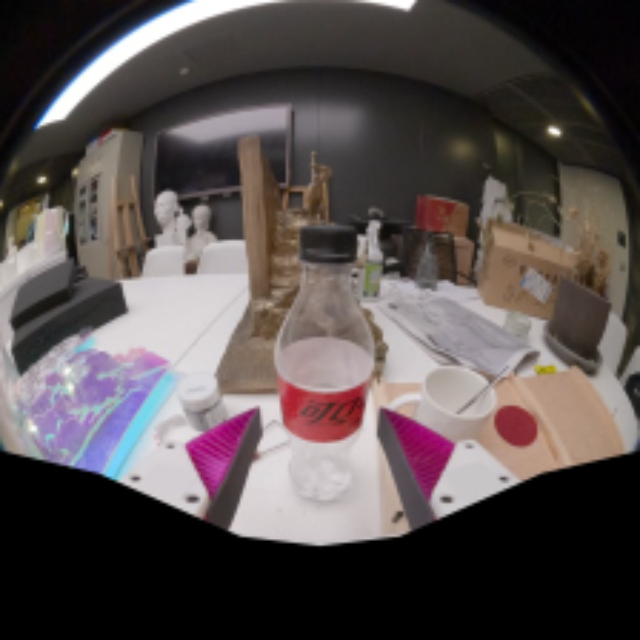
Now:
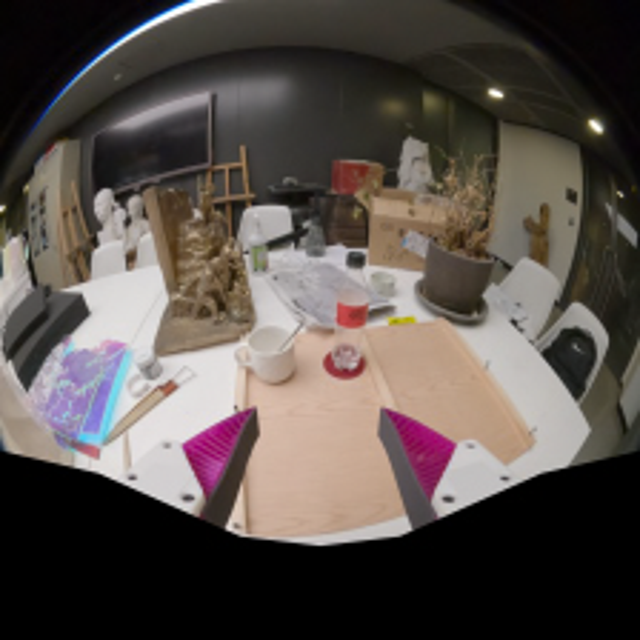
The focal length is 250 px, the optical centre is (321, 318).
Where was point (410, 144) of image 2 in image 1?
[490, 184]
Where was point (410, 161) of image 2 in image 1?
[492, 202]
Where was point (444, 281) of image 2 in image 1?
[580, 323]
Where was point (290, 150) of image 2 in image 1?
[372, 180]
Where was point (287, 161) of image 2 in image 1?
[369, 192]
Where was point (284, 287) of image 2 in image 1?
[409, 319]
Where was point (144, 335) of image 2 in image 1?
[200, 355]
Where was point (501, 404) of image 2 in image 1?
out of view
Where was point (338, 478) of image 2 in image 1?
out of view
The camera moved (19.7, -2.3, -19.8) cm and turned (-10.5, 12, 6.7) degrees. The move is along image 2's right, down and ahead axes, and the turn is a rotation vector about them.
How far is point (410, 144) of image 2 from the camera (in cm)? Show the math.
Match in image 1: (490, 184)
Lens distortion: too large to triangulate
Depth ≈ 178.9 cm
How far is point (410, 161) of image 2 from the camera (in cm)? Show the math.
Match in image 1: (492, 202)
Lens distortion: too large to triangulate
Depth ≈ 186.6 cm
